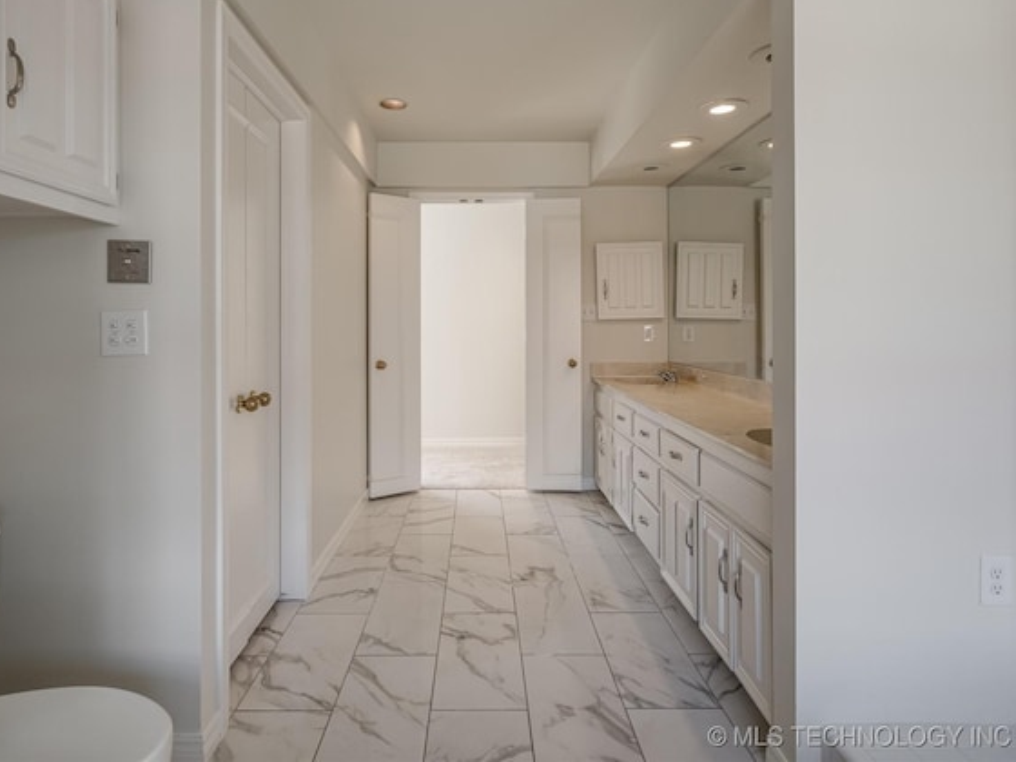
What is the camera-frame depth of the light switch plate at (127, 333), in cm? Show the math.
Edges: (99, 333), (148, 333)
Physical span across the line of sight ~ 13.2 cm
Span in the image = 148 - 99 = 49 px
Focal length ~ 550 px
Depth = focal length * physical span / span in the image = 550 * 13.2 / 49 = 148.2 cm
